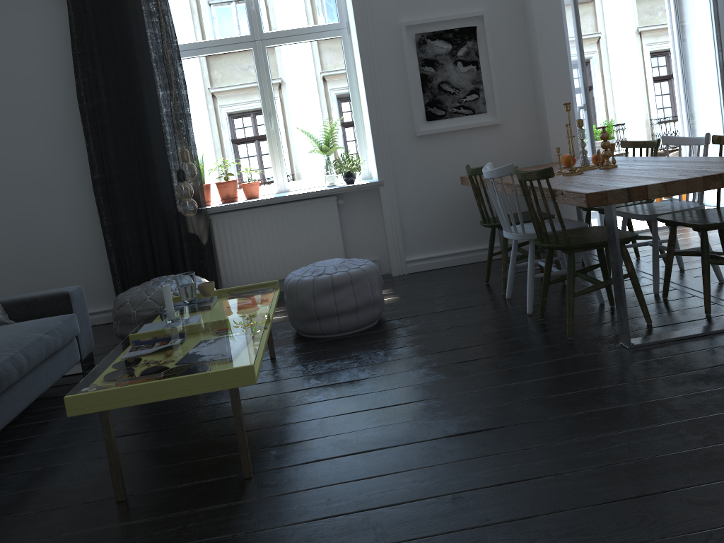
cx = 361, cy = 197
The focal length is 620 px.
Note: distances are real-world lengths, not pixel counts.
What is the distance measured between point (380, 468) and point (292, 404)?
75 cm

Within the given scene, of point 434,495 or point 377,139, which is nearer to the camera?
point 434,495

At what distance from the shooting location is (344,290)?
139 inches

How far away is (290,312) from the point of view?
3.66 m

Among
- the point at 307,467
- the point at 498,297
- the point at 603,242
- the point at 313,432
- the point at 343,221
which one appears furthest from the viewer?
the point at 343,221

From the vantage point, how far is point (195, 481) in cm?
211

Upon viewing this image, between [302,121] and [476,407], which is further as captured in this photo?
[302,121]

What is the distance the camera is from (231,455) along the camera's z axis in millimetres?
2272

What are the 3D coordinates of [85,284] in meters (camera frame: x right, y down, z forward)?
(-2.13, 0.67, 4.80)

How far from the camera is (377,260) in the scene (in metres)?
5.05

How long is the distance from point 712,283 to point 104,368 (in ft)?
29.2

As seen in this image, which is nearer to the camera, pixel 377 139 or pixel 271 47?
pixel 377 139

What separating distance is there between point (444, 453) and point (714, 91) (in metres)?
14.8

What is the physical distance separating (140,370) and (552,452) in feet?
27.2

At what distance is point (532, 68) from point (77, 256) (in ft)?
12.6

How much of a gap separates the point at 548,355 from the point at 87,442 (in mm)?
2013

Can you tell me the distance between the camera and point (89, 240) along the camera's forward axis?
4.78 m

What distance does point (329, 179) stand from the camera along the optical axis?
5.14 metres

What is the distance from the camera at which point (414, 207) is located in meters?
4.96

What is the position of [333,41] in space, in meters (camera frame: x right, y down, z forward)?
(-0.24, -1.33, 5.31)

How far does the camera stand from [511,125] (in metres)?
4.98

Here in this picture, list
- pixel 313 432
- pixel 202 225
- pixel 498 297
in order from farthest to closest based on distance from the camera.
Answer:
pixel 202 225, pixel 498 297, pixel 313 432

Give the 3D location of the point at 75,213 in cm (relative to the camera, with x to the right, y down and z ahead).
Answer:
(-219, 13, 476)
